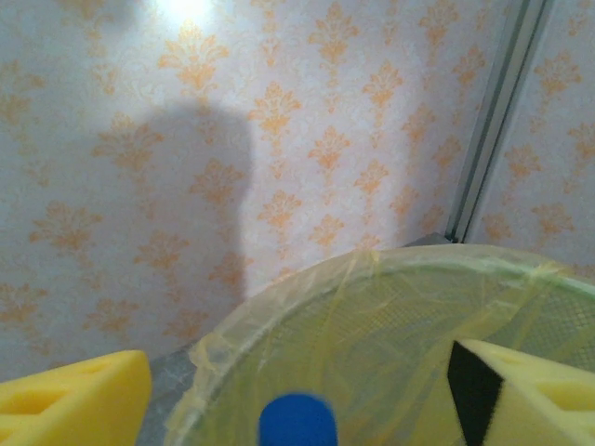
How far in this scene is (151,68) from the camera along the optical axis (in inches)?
11.56

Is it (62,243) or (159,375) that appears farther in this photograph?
(159,375)

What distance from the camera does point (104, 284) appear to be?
1.238 feet

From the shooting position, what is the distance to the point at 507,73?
484 millimetres

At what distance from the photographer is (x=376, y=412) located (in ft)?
0.841

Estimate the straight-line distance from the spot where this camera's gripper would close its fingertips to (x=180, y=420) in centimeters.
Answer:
7.0

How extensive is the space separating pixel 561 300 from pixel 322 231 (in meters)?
0.334

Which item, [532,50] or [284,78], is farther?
[532,50]

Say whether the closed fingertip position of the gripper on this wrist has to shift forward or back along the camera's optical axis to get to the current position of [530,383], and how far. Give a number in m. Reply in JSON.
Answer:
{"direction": "back", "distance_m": 0.027}

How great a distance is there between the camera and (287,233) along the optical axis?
474 mm

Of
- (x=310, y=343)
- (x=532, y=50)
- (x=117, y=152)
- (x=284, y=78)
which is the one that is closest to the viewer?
(x=310, y=343)

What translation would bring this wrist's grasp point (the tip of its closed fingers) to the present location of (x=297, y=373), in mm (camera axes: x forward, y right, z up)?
(95, 1, -43)

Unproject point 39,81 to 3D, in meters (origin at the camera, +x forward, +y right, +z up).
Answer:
(0.262, -0.184, 0.103)

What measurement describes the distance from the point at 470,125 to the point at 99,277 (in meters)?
0.534

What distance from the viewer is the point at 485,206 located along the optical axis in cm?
61.3

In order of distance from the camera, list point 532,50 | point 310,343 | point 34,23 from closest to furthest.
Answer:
point 310,343 → point 34,23 → point 532,50

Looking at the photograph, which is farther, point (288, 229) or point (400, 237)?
point (400, 237)

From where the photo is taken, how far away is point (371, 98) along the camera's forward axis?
1.389 feet

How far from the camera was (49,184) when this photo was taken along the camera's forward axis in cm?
30.2

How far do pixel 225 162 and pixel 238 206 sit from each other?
59mm

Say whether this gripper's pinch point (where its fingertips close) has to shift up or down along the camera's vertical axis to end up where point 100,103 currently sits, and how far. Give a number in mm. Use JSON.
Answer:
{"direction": "up", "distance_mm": 131}

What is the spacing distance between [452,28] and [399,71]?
8.3 centimetres

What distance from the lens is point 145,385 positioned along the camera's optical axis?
0.306 feet

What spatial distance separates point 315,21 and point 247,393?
323 mm

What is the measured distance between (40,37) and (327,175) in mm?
306

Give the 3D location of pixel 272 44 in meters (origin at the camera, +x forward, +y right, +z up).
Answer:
(0.333, -0.018, 0.164)

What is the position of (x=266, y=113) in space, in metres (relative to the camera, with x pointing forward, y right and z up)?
(0.367, -0.027, 0.111)
